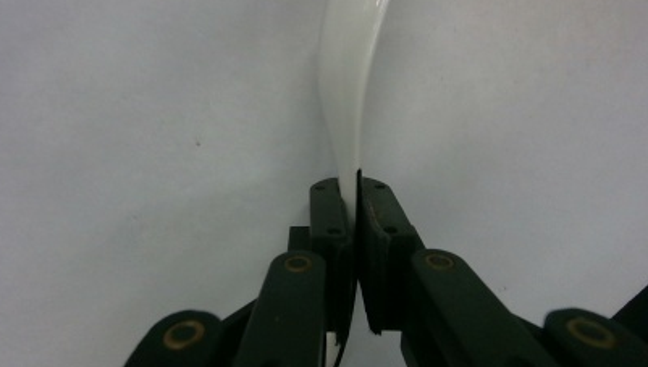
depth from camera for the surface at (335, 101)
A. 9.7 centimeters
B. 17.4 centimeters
A
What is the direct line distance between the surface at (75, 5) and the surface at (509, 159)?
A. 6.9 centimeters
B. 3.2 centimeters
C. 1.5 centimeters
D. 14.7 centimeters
D
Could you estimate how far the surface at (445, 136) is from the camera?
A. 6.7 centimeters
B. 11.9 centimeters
B
